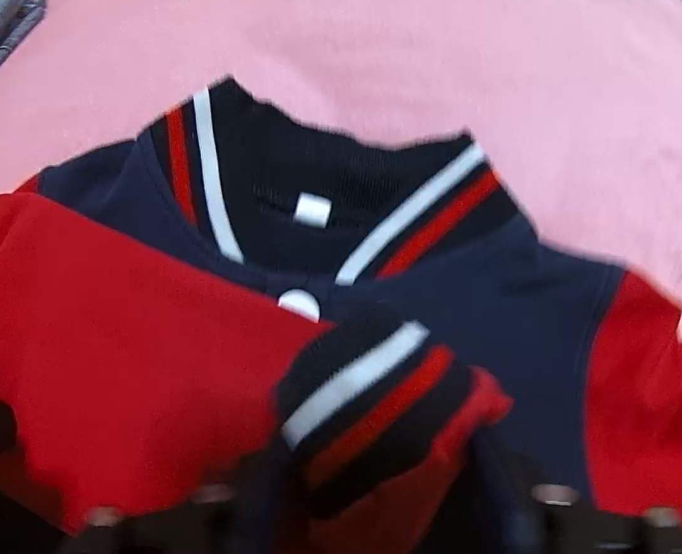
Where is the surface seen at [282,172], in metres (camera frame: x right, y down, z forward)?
(-0.025, -0.043, 0.154)

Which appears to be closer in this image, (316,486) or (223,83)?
(316,486)

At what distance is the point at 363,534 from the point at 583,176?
196 millimetres

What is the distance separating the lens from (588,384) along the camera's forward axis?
0.414ft

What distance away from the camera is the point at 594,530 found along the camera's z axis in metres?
0.052

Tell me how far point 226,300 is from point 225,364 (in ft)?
0.069

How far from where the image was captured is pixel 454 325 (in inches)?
5.36

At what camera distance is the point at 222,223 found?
0.140 m

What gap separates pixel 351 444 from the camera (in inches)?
3.78

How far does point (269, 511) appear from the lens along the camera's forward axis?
0.235 feet

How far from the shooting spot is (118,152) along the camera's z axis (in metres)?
0.147

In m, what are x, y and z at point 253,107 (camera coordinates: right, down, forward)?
(-0.039, -0.074, 0.155)

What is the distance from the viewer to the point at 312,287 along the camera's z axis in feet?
0.457

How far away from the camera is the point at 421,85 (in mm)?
186

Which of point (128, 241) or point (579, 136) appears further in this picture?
point (579, 136)

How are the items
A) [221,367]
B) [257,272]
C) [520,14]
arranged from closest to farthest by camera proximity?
[221,367] < [257,272] < [520,14]

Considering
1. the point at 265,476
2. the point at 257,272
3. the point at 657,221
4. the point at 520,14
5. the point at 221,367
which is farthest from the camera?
the point at 520,14

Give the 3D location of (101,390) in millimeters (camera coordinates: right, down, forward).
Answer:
(-86, 37, 114)

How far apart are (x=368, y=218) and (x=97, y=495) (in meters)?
0.146

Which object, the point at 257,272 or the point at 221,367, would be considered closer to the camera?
the point at 221,367

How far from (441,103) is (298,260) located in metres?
0.114

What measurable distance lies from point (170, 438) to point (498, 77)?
0.242m

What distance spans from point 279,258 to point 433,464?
8.9cm
